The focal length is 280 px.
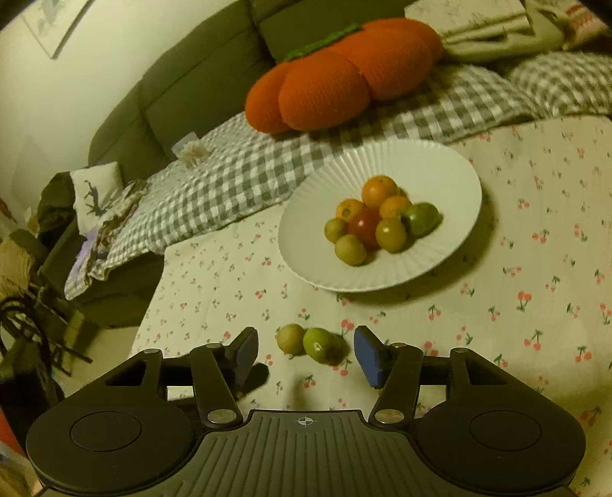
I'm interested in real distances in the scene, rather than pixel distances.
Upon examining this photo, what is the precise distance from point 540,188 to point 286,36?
81.8cm

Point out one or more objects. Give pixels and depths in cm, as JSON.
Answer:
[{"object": "yellow fruit", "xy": [290, 337], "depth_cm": 23.9}, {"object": "orange pumpkin cushion", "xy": [344, 77], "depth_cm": 30.3}, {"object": "green fruit", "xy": [320, 344], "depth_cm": 22.0}, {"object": "white ribbed plate", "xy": [451, 164], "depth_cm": 25.0}]

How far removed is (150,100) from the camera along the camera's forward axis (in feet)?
2.922

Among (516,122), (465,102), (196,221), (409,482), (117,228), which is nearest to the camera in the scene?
(409,482)

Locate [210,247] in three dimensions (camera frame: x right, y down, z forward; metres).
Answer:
(-0.163, -0.029, 0.461)

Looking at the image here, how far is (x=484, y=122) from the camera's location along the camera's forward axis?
0.272 metres

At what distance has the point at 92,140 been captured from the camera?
1097mm

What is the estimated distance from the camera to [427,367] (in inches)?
3.28

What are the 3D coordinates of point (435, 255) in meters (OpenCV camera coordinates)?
(0.096, -0.007, 0.199)

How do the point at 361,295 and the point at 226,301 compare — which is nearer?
the point at 361,295

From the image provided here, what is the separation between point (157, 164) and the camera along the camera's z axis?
1.019 m

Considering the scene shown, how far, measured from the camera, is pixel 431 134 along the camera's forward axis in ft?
1.013

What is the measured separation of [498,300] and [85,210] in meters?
1.528

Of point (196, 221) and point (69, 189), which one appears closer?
point (196, 221)

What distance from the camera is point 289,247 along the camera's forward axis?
0.932 ft

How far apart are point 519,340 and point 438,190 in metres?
0.166

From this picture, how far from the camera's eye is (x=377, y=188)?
276 millimetres

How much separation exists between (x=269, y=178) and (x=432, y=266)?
0.979ft
